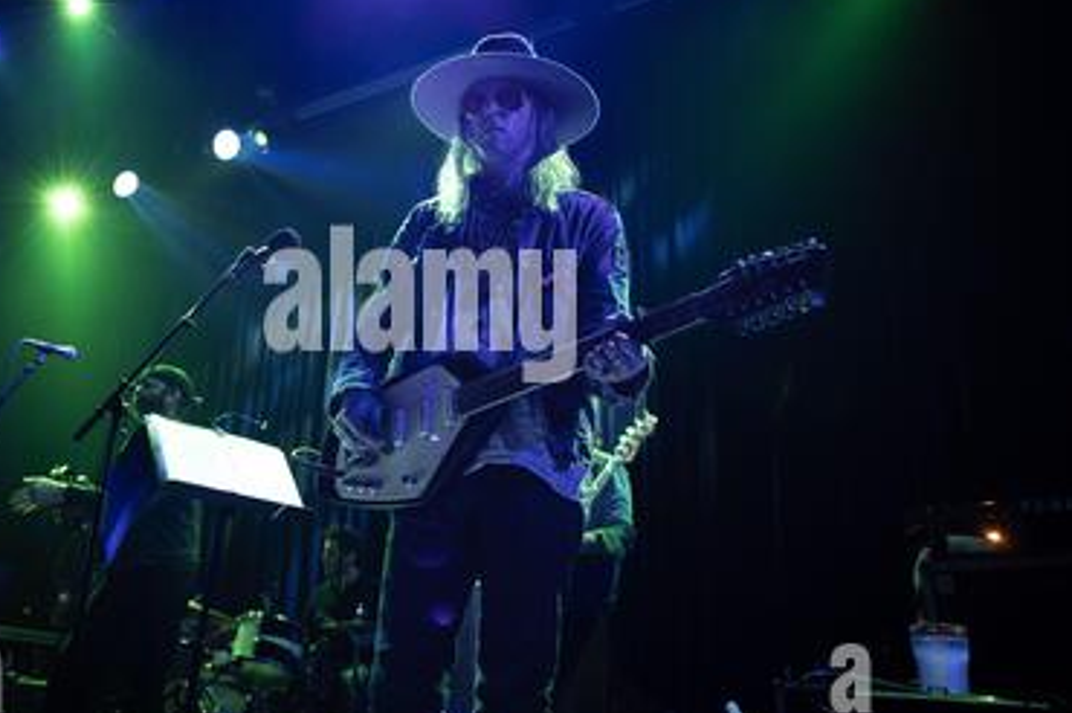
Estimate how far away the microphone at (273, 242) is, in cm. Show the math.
Edges: (252, 252), (299, 233)
Real size across the view ≈ 21.4 cm
Size in the image = √((299 − 252)² + (252 − 233)²) = 51 px
Focal length ≈ 970 px
Distance = focal length × real size / size in the image = 970 × 21.4 / 51 = 407.0 cm
